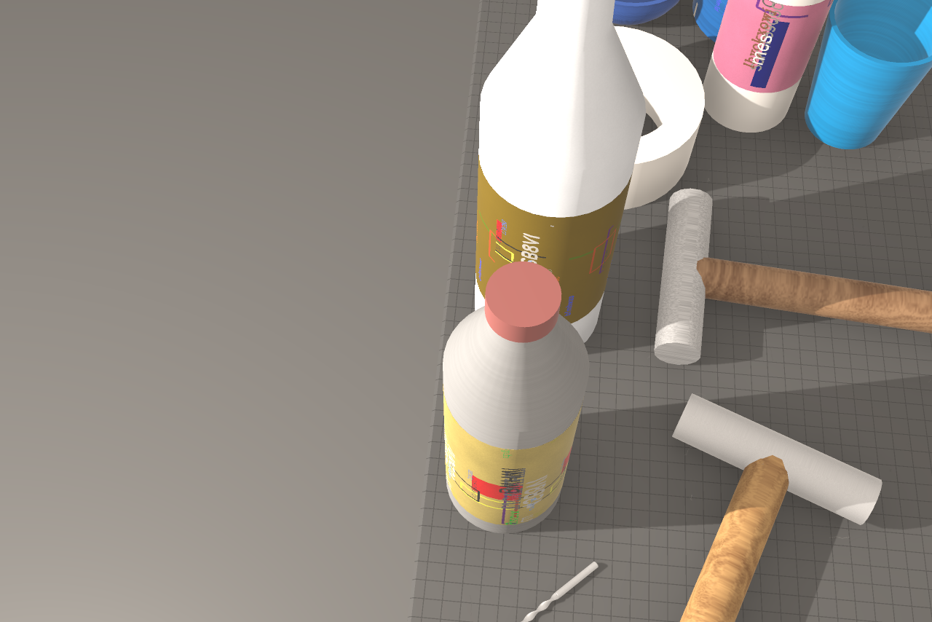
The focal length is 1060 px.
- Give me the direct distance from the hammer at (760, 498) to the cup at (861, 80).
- 26.6 cm
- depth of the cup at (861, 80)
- 64.4 cm
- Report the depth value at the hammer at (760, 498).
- 56.3 cm
